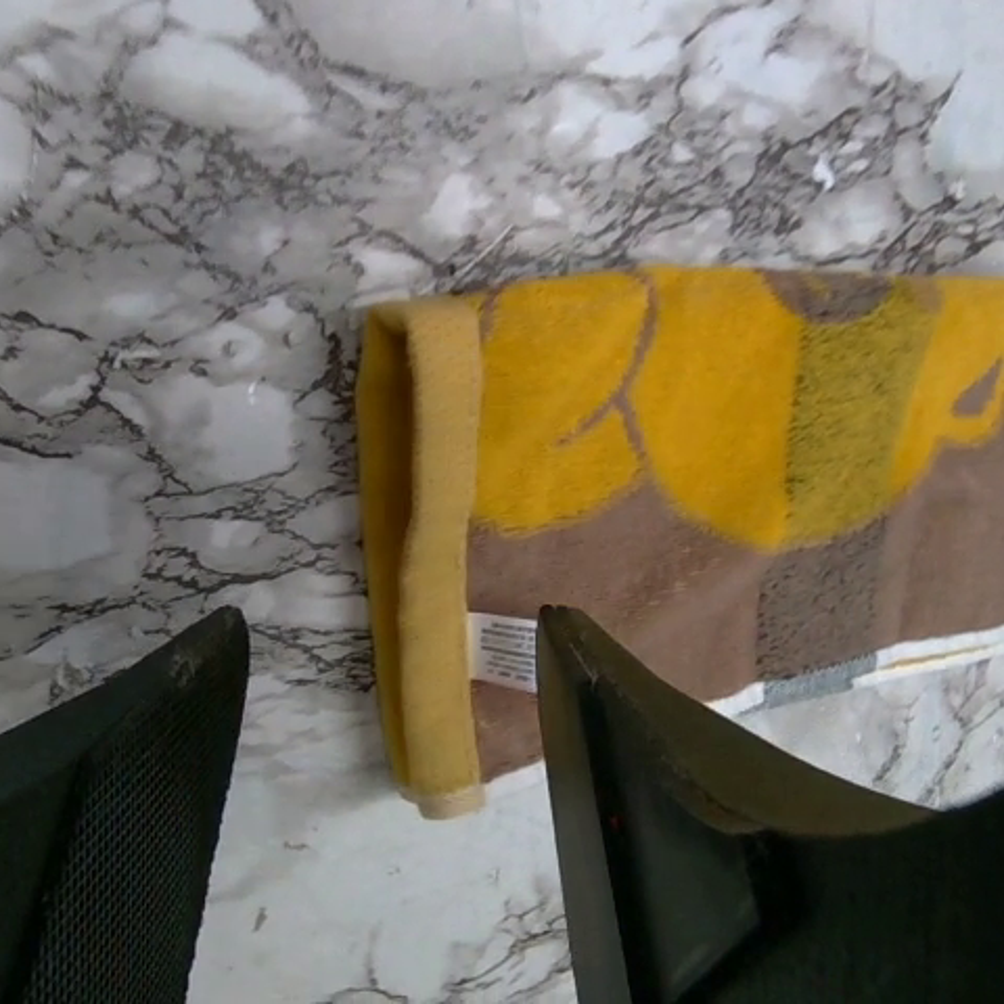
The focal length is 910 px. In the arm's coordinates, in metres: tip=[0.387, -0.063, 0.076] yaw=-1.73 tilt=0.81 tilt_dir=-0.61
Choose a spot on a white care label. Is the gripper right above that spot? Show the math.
White care label: pixel (503, 636)
Where the gripper would land: (287, 556)
Error right in the image: about 0.047 m
Error up in the image: about -0.021 m
Image right, in the arm's axes = (cos(yaw), sin(yaw)) = (cos(-1.73), sin(-1.73)) = (-0.159, -0.987)
Image up, in the arm's axes = (-sin(yaw), cos(yaw)) = (0.987, -0.159)
Move = error right * image right + error up * image up = 0.047 * (-0.159, -0.987) + (-0.021) * (0.987, -0.159) = (-0.028, -0.043) m
Goal = tip + move = (0.387, -0.063) + (-0.028, -0.043) = (0.359, -0.106) m
Length of the move = sqrt((-0.028)^2 + (-0.043)^2) = 0.051 m
Lined up (within 0.02 m)? 0.051 >= 0.02, so no
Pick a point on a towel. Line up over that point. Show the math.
Towel: pixel (812, 469)
Where the gripper would land: (287, 556)
Error right in the image: about 0.144 m
Error up in the image: about 0.014 m
Image right, in the arm's axes = (cos(yaw), sin(yaw)) = (cos(-1.73), sin(-1.73)) = (-0.159, -0.987)
Image up, in the arm's axes = (-sin(yaw), cos(yaw)) = (0.987, -0.159)
Move = error right * image right + error up * image up = 0.144 * (-0.159, -0.987) + 0.014 * (0.987, -0.159) = (-0.009, -0.144) m
Goal = tip + move = (0.387, -0.063) + (-0.009, -0.144) = (0.378, -0.207) m
Length of the move = sqrt((-0.009)^2 + (-0.144)^2) = 0.144 m
Already lined up (within 0.02 m)? 0.144 >= 0.02, so no
